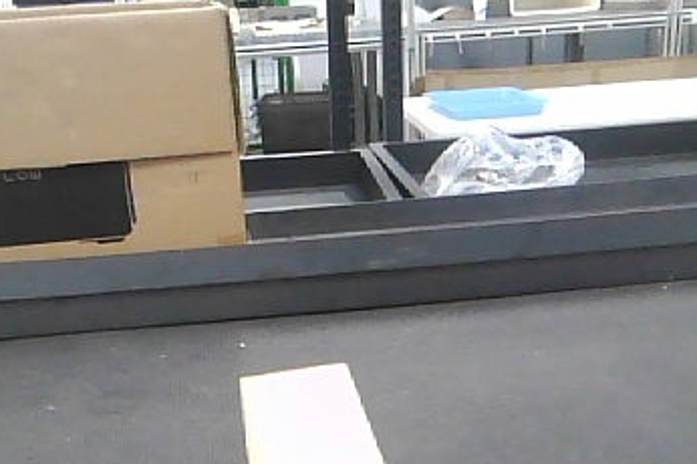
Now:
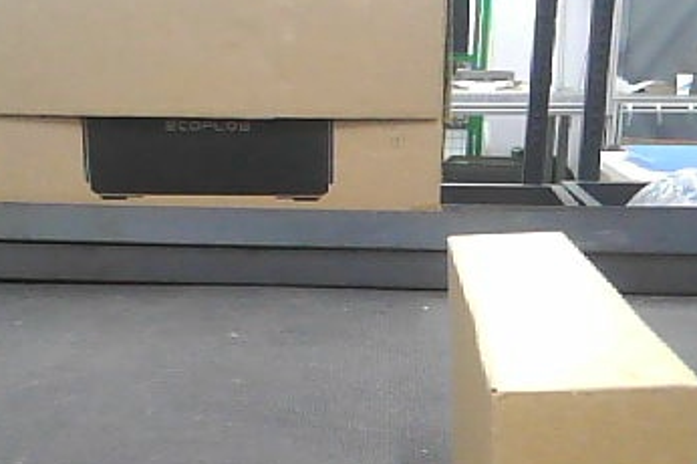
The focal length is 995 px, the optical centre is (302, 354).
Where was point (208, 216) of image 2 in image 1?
[11, 272]
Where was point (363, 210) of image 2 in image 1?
[170, 250]
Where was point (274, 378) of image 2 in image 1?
[97, 462]
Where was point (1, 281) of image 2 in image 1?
out of view
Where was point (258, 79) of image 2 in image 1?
[45, 127]
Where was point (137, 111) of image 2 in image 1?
out of view
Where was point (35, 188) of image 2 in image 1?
out of view
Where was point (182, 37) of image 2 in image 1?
out of view
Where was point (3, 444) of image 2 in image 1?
out of view
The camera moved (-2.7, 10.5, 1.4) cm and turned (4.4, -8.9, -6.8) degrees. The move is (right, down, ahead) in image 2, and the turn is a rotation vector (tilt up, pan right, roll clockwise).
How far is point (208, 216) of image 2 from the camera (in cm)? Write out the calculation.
Same point in image 1: (11, 272)
Lens distortion: small
With the camera's turn undone = (11, 272) rotated by (-4.4, 8.9, 6.8) degrees = (180, 326)
Parallax in y = 326 - 216 = 110 px
Pixels from centre = 326 - 354 = -28 px
Depth = (focal length × move down - pixels from centre × move ahead) / parallax = (995 × 10.5 - (-28) × 1.4) / 110 = (10447.5 - (-39.2)) / 110 = 10486.7 / 110 = 95.3 cm
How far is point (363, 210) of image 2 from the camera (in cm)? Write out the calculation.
Same point in image 1: (170, 250)
Lens distortion: small
With the camera's turn undone = (170, 250) rotated by (-4.4, 8.9, 6.8) degrees = (334, 322)
Parallax in y = 322 - 210 = 112 px
Pixels from centre = 322 - 354 = -32 px
Depth = (focal length × move down - pixels from centre × move ahead) / parallax = (995 × 10.5 - (-32) × 1.4) / 112 = (10447.5 - (-44.8)) / 112 = 10492.3 / 112 = 93.7 cm
